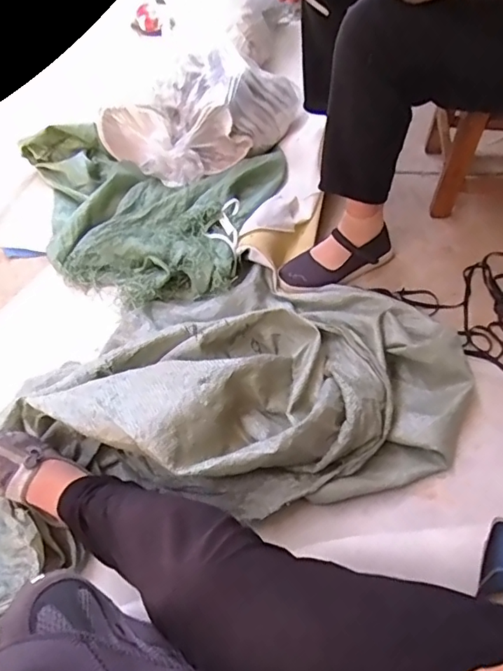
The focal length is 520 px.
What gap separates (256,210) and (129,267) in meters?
0.280

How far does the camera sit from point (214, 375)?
71.1 cm

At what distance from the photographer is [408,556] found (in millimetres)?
633

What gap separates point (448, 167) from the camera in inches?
41.43

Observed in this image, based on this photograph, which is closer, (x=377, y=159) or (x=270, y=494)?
(x=270, y=494)

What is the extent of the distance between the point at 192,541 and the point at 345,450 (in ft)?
1.105

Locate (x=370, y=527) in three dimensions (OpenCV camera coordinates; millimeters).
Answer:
(163, 263, 713)

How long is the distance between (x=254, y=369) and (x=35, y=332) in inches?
20.20

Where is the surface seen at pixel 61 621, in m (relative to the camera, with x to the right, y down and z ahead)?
(-0.133, 0.201, 0.365)

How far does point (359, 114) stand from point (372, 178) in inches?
4.81

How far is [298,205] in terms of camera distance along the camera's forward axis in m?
1.138

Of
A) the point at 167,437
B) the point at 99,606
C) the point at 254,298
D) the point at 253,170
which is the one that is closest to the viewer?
the point at 99,606

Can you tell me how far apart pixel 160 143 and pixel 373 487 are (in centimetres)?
85.9

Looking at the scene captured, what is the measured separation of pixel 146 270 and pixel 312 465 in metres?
0.518

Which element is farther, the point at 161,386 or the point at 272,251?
the point at 272,251

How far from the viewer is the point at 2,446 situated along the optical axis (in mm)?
669

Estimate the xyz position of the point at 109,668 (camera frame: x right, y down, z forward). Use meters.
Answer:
(-0.089, 0.210, 0.328)

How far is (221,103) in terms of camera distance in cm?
110.6

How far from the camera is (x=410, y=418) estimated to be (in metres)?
0.777

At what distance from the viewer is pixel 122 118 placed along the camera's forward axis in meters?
1.179

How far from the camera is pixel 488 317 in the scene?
0.945 m

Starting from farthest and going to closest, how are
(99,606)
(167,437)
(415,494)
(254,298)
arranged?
(254,298)
(415,494)
(167,437)
(99,606)

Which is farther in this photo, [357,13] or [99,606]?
[357,13]
